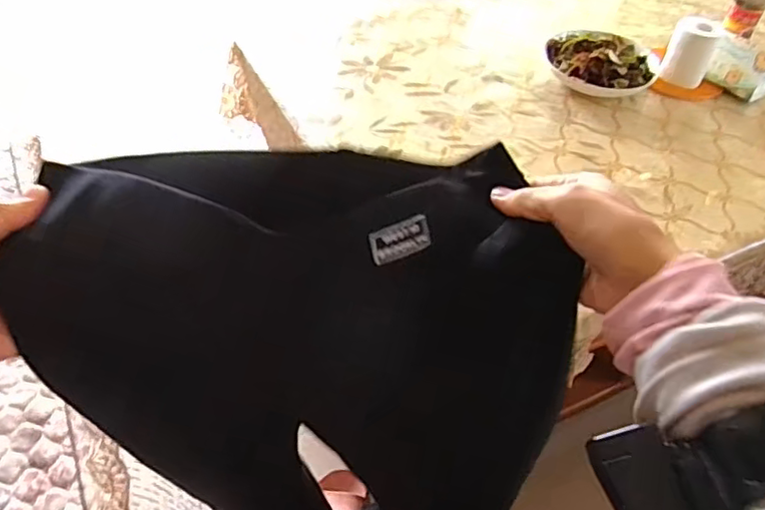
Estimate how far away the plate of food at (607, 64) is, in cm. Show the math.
Opposite edges: (545, 54), (656, 65)
Real span ≈ 19.6 cm
Apparent span = sqrt((656 - 545)^2 + (65 - 54)^2) = 112 px
Focal length ≈ 590 px
Depth = focal length * real span / apparent span = 590 * 19.6 / 112 = 103.2 cm
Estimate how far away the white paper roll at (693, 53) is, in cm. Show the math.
Opposite edges: (703, 18), (676, 86)
Real span ≈ 12.8 cm
Apparent span = sqrt((703 - 676)^2 + (86 - 18)^2) = 73 px
Depth = focal length * real span / apparent span = 590 * 12.8 / 73 = 103.5 cm
